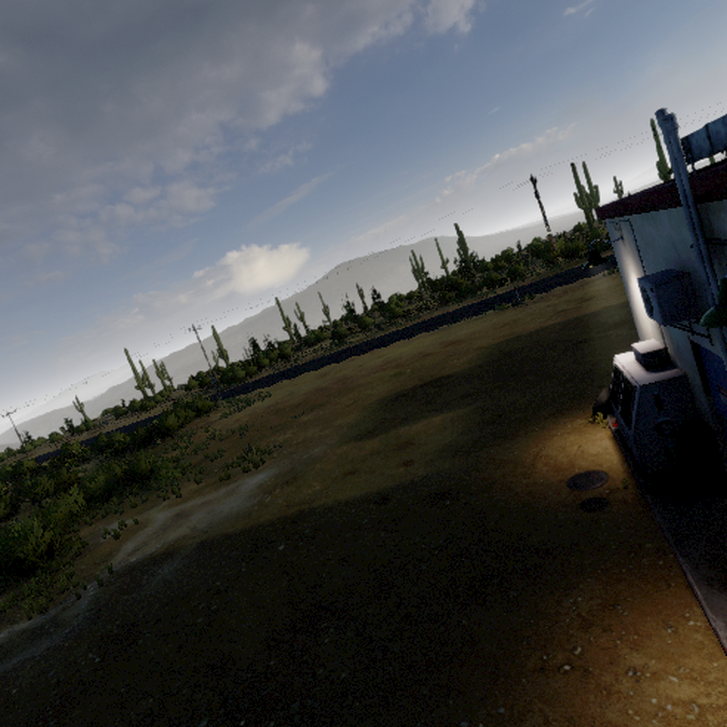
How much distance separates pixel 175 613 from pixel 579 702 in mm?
7976

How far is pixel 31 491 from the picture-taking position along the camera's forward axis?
27.7 meters

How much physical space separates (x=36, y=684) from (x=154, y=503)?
10625 millimetres

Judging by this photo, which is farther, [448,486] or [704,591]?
[448,486]

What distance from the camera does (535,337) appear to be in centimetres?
2143

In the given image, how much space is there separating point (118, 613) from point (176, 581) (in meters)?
1.41

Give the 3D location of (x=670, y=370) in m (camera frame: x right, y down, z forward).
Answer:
(4.78, 0.12, 7.88)

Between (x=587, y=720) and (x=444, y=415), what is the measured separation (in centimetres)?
1107

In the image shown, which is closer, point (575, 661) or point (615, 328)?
point (575, 661)

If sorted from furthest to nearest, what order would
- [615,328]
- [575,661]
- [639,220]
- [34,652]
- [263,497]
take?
1. [615,328]
2. [263,497]
3. [34,652]
4. [639,220]
5. [575,661]

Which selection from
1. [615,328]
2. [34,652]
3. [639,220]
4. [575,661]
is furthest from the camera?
[615,328]

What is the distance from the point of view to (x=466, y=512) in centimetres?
928

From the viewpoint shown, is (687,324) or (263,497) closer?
(687,324)

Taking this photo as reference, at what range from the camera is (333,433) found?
18920 mm

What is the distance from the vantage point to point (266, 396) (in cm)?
3432

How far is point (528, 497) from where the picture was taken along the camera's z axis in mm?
8930

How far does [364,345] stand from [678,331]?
35.7m

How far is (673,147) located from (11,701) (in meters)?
13.7

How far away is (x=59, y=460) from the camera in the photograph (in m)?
40.3

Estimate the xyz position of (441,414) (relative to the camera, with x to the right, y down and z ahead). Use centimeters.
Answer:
(249, 172, 1584)

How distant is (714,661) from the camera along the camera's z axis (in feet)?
15.5

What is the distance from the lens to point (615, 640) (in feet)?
17.5

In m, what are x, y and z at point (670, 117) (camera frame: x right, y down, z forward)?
(2.85, -2.30, 4.74)
